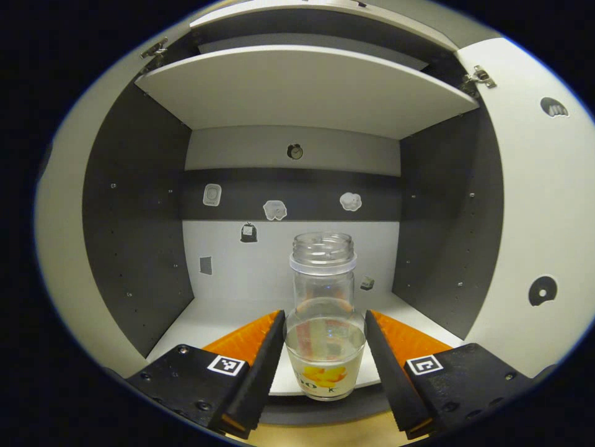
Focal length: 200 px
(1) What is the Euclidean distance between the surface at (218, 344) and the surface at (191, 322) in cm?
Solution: The Euclidean distance from the surface at (218, 344) to the surface at (191, 322) measures 29.1cm.
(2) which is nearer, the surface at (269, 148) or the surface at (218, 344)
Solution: Checking the surface at (269, 148) against the surface at (218, 344), the one with less depth is the surface at (218, 344).
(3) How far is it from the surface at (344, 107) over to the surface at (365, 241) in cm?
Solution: The surface at (344, 107) and the surface at (365, 241) sit about 31.5cm from each other.
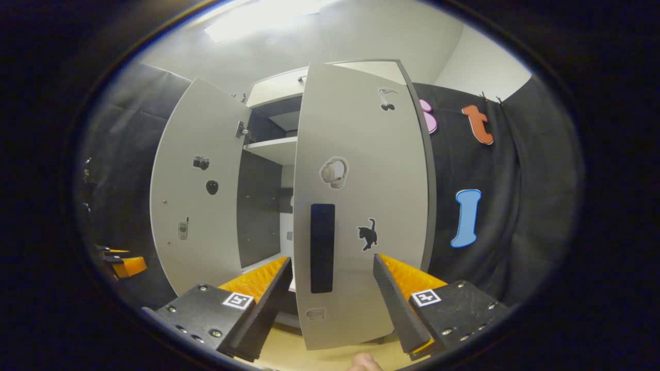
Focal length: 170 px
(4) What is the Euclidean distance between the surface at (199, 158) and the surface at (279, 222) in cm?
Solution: The Euclidean distance from the surface at (199, 158) to the surface at (279, 222) measures 49.4cm.
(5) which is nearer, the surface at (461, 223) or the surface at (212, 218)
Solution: Checking the surface at (461, 223) against the surface at (212, 218), the one with less depth is the surface at (212, 218).
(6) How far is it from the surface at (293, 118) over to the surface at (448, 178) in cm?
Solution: The surface at (293, 118) and the surface at (448, 178) sit about 71.6cm from each other.
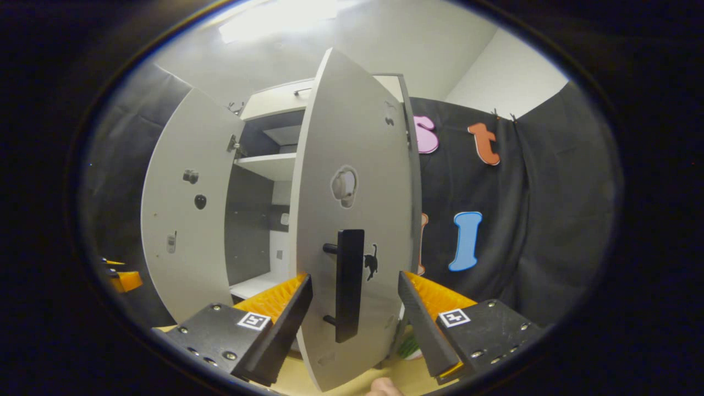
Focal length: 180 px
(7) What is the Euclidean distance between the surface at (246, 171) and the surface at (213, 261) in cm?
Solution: The Euclidean distance from the surface at (246, 171) to the surface at (213, 261) measures 34.0cm.
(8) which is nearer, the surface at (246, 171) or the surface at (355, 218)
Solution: Checking the surface at (246, 171) against the surface at (355, 218), the one with less depth is the surface at (355, 218).
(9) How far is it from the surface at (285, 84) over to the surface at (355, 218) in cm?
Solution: The surface at (285, 84) and the surface at (355, 218) sit about 56.4cm from each other.
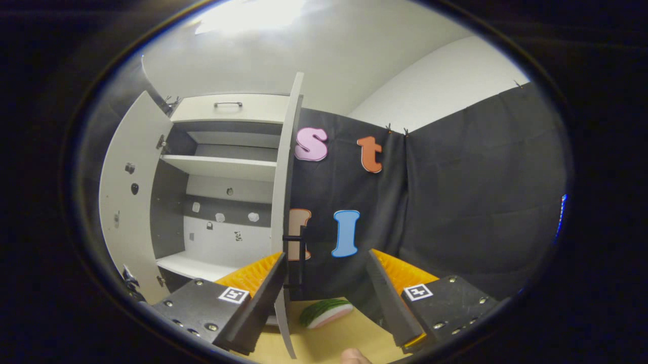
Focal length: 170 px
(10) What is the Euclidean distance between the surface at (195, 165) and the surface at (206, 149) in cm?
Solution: The Euclidean distance from the surface at (195, 165) to the surface at (206, 149) measures 24.3cm.
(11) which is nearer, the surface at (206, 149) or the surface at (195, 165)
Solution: Checking the surface at (206, 149) against the surface at (195, 165), the one with less depth is the surface at (195, 165).
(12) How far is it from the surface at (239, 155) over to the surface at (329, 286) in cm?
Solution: The surface at (239, 155) and the surface at (329, 286) sit about 94.3cm from each other.
